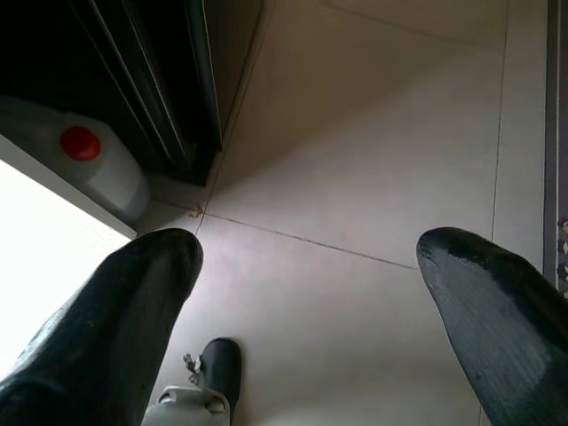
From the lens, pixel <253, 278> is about 66.1 centimetres away.
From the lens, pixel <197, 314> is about 63.9 centimetres away.
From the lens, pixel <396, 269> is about 68.7 centimetres away.
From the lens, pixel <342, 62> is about 83.2 centimetres away.
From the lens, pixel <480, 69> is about 85.4 centimetres away.
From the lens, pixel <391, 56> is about 84.2 centimetres away.
